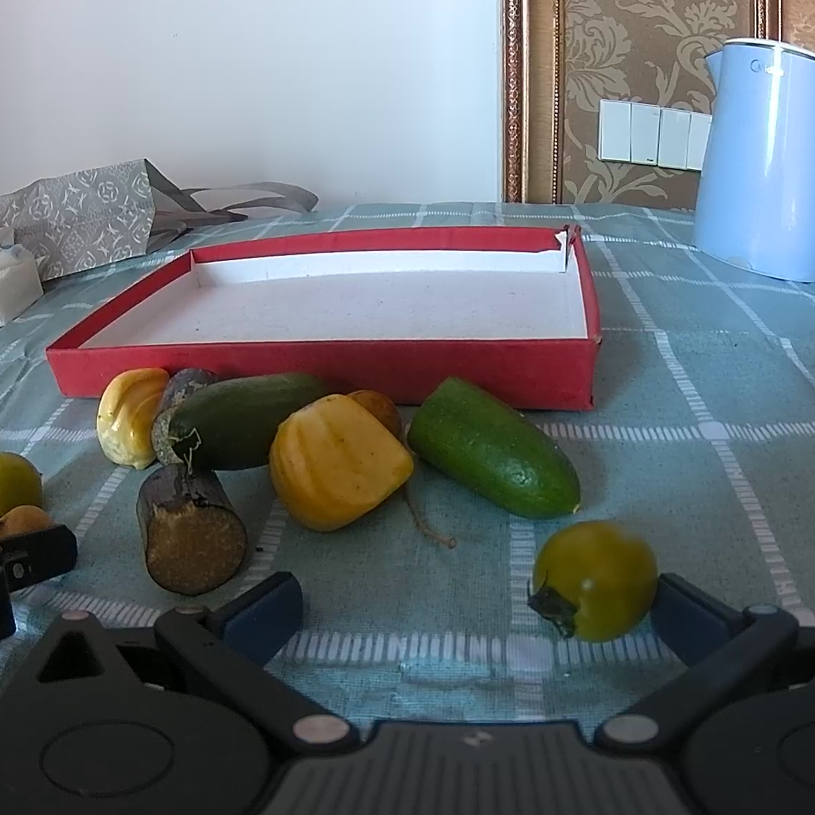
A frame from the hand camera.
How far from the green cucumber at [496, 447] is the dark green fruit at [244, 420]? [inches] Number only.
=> 3.4
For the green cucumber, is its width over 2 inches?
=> nope
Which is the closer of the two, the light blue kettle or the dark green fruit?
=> dark green fruit
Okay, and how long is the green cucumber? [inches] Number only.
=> 2.6
